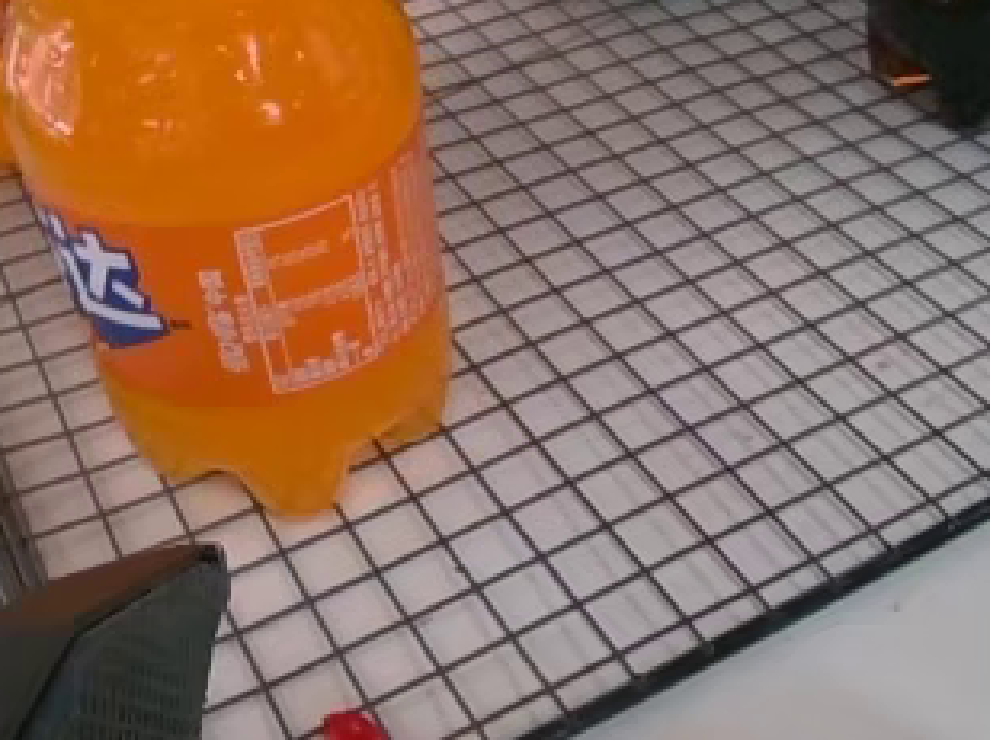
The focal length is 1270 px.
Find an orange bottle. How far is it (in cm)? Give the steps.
Location: (203, 168)
Endpoints: (4, 120), (417, 51)
Size in the image = sqrt((417 - 4)^2 + (120 - 51)^2) = 419 px
Real size ≈ 6.2 cm
Distance from the camera = focal length * real size / size in the image = 1270 * 6.2 / 419 = 18.8 cm
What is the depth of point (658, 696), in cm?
20.0
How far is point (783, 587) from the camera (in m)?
0.212
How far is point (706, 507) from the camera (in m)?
0.225
